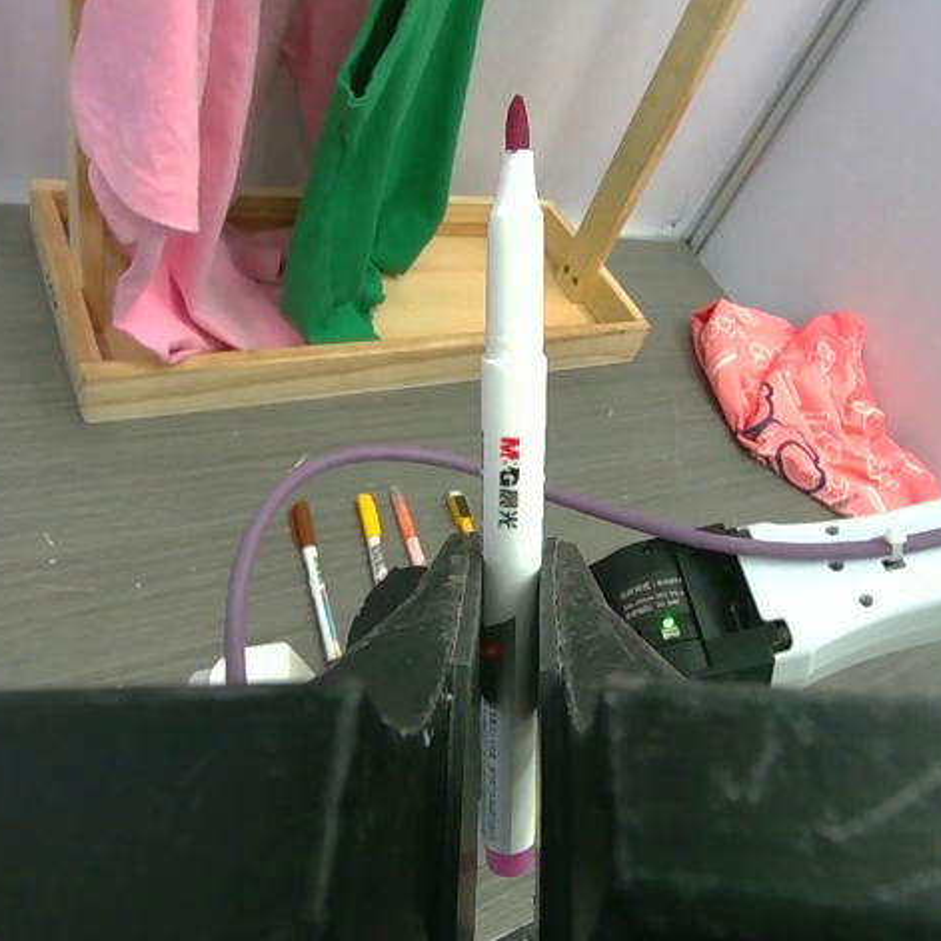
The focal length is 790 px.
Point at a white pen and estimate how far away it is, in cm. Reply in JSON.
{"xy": [512, 370], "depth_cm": 11.5}
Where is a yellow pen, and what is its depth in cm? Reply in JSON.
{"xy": [366, 506], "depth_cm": 62.7}
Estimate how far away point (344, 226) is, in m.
0.581
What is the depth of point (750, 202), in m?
1.116
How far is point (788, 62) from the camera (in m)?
1.003
